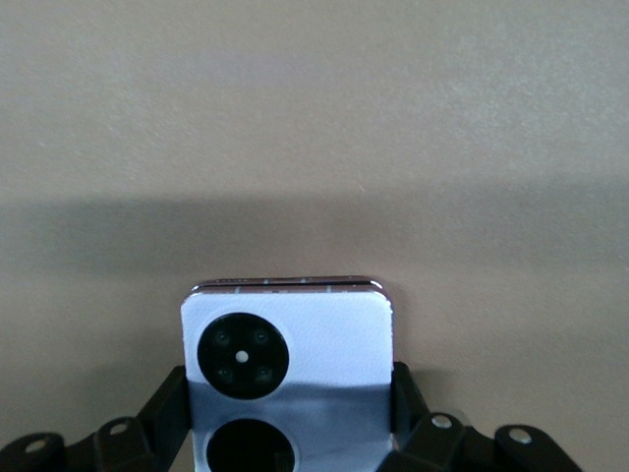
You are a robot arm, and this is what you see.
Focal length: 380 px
Query: At what distance from the camera does the lavender phone at pixel column 290, row 339 appear?
Result: roughly 5.0 in
